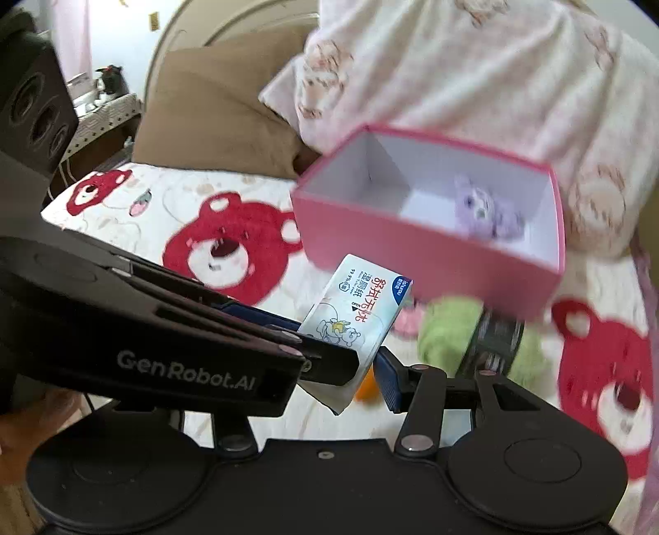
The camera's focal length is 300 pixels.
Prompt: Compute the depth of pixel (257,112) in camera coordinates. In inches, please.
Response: approximately 20 in

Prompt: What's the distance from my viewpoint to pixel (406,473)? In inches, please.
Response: approximately 2 in

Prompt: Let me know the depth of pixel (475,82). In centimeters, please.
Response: approximately 32 cm

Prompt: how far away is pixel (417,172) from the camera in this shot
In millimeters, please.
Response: approximately 431 mm

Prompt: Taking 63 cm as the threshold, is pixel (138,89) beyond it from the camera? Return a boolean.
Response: true

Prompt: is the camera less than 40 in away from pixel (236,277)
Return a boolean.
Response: true

